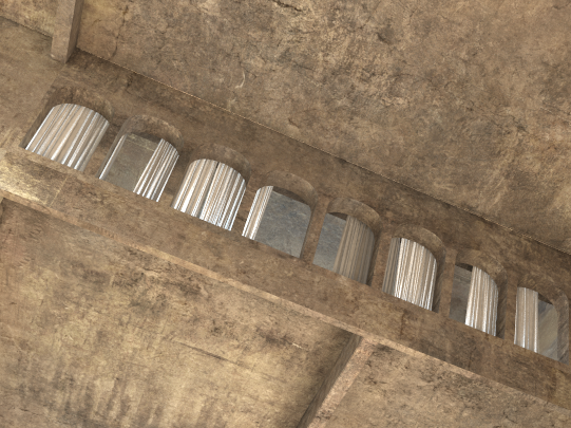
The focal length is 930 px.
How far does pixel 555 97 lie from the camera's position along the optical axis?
1123cm

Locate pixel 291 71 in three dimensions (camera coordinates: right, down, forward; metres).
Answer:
(0.08, -1.69, 11.75)

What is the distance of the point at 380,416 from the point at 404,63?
14.7ft

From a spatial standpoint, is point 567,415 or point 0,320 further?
point 0,320

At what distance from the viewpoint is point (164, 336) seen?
1194cm

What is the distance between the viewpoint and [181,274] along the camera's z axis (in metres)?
11.2

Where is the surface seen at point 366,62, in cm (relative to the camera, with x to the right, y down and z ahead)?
(97, -175, 1147)

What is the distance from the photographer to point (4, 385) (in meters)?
13.3

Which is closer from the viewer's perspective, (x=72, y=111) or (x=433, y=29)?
(x=433, y=29)

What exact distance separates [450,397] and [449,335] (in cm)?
130

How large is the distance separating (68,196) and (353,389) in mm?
4318

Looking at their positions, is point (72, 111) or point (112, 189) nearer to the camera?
point (112, 189)

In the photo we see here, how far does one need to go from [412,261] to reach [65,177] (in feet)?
14.4

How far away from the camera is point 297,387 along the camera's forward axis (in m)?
12.1

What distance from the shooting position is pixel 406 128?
11.9m

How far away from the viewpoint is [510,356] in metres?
10.8

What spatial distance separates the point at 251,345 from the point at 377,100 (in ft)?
11.1

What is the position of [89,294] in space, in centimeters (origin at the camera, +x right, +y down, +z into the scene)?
(-246, 101, 1171)

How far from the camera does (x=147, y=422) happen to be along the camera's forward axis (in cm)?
1320

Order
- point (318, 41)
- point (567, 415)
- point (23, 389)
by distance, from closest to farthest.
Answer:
1. point (567, 415)
2. point (318, 41)
3. point (23, 389)

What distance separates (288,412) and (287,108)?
3.99 metres

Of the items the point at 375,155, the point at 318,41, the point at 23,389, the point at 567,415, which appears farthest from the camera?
the point at 23,389

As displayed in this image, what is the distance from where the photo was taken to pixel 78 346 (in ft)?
40.7
